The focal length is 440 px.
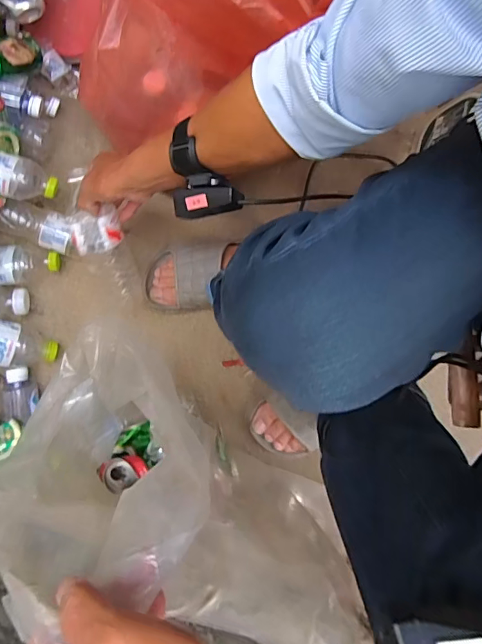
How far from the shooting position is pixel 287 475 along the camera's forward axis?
77.0 cm

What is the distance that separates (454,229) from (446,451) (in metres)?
0.302

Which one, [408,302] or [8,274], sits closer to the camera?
[408,302]

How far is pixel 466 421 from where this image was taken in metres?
0.561

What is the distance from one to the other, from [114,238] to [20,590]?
0.400 m

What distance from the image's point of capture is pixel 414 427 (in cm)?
56.2

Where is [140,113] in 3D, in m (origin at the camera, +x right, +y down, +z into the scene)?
(-0.135, -0.286, 0.540)

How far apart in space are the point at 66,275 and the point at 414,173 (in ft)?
1.891

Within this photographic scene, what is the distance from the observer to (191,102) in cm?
52.0

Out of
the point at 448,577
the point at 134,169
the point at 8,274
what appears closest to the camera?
the point at 448,577

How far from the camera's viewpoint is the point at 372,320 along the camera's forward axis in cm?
28.5

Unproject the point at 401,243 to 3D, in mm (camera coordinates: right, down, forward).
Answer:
(101, -57, 301)

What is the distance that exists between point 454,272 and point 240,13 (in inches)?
12.10

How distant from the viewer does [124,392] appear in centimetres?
53.7

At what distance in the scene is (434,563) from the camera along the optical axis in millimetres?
416

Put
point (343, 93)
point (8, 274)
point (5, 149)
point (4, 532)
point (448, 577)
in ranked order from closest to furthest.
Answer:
1. point (343, 93)
2. point (4, 532)
3. point (448, 577)
4. point (5, 149)
5. point (8, 274)

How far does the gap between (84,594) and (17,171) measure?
55.3 cm

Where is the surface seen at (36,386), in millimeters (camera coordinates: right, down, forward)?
(-327, 89, 712)

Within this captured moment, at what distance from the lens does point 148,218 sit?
0.751 m

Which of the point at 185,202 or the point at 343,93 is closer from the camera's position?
the point at 343,93

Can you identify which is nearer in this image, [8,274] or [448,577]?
[448,577]

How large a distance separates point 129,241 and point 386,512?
507mm

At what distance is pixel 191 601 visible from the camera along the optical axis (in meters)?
0.381
